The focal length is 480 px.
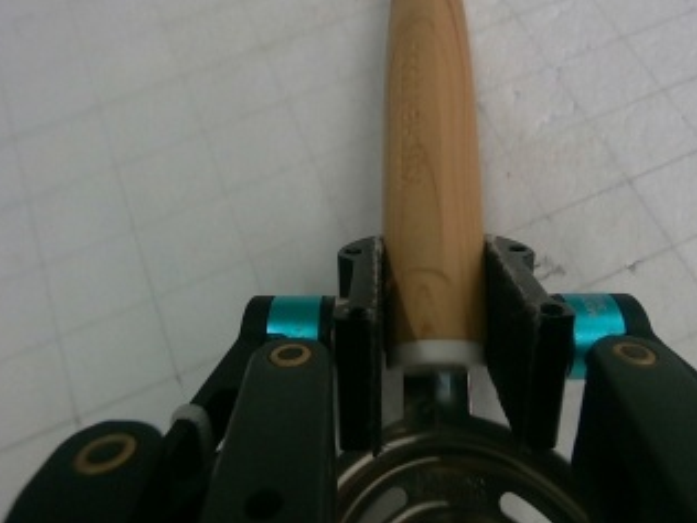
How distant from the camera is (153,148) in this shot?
0.430 ft

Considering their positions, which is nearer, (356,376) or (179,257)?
(356,376)

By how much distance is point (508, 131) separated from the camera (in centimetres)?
12.3

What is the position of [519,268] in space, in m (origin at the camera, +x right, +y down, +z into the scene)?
(0.029, 0.001, 0.078)

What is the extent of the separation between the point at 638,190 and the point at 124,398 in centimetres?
13.2

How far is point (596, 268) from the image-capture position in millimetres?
110

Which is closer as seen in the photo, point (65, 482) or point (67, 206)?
point (65, 482)

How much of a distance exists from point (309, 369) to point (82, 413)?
0.248 feet

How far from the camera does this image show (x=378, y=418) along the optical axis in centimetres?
7.1

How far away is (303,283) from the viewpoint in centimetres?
11.6

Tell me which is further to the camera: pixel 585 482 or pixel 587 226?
pixel 587 226

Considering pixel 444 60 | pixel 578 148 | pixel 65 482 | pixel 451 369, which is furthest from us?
pixel 578 148

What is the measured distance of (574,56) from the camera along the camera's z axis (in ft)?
0.423

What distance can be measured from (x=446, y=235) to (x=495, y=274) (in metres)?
0.011

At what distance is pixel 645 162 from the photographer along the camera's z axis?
0.117 metres

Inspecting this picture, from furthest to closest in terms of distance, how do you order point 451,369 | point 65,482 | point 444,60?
1. point 444,60
2. point 451,369
3. point 65,482

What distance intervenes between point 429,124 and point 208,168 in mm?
63

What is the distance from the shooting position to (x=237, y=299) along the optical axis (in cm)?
11.6

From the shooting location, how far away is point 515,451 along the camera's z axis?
0.232 ft

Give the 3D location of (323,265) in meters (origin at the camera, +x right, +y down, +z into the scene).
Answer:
(-0.006, 0.001, 0.117)

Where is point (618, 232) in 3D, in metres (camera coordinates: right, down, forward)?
(0.066, -0.007, 0.112)

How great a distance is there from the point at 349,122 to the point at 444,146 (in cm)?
4.4
